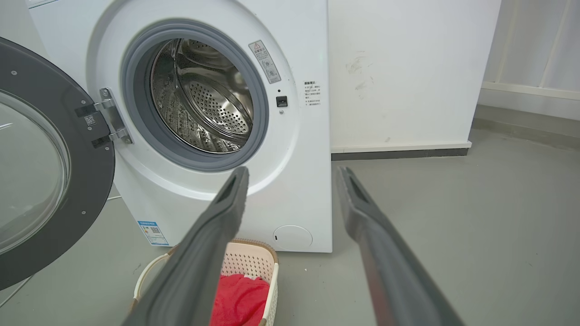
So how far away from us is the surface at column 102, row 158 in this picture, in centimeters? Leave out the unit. 51.3
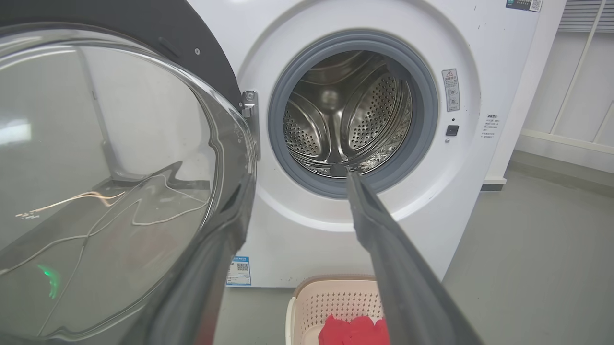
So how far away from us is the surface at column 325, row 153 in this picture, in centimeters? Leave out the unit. 89.7
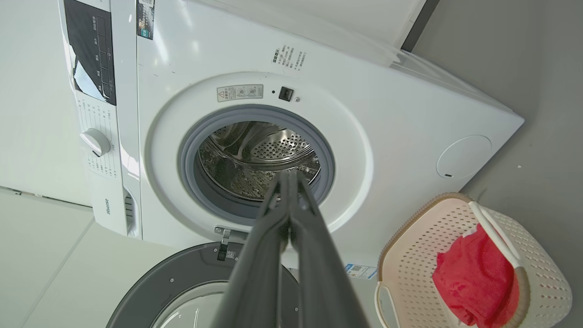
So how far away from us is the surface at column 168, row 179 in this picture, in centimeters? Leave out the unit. 54.9
